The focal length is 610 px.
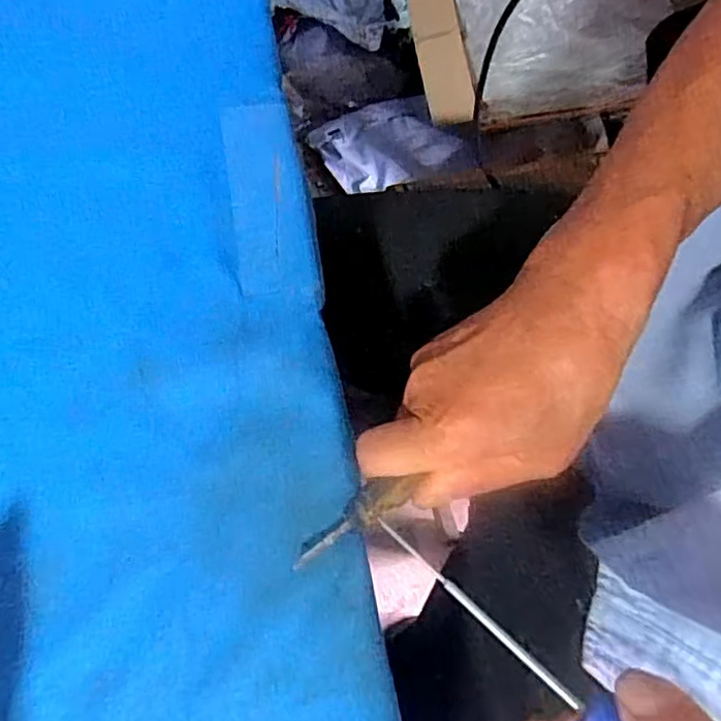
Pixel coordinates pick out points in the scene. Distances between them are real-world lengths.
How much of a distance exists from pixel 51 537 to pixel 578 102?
935 millimetres

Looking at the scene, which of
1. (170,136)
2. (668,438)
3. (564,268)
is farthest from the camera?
(668,438)

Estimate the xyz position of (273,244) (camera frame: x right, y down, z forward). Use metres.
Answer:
(-0.049, -0.065, 0.324)

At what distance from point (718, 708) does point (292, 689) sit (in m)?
0.261

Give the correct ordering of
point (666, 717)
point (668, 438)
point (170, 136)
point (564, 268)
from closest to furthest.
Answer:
point (666, 717) < point (564, 268) < point (170, 136) < point (668, 438)

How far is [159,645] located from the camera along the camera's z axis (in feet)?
0.947

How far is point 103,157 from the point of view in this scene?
32.5cm

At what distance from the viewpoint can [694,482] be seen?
1.159 ft

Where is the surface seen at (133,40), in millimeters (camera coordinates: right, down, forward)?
(-137, -194, 332)

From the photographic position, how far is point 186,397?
0.303 metres

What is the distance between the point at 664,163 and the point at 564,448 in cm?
14.0

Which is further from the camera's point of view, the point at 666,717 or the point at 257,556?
the point at 257,556

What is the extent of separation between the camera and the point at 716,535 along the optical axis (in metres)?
0.331

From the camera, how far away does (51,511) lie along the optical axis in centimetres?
29.0

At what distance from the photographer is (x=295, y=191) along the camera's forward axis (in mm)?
327

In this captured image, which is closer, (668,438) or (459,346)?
(459,346)

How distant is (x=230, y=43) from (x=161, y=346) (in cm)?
18.5

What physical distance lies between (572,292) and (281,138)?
0.173 metres

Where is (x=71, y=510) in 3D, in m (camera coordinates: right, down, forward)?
(-0.140, 0.070, 0.291)

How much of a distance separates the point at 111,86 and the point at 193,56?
0.052 metres

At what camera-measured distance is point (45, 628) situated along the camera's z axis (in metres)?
0.284

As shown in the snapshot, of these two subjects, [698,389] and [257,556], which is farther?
[698,389]

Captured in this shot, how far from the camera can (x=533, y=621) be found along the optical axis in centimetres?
42.8
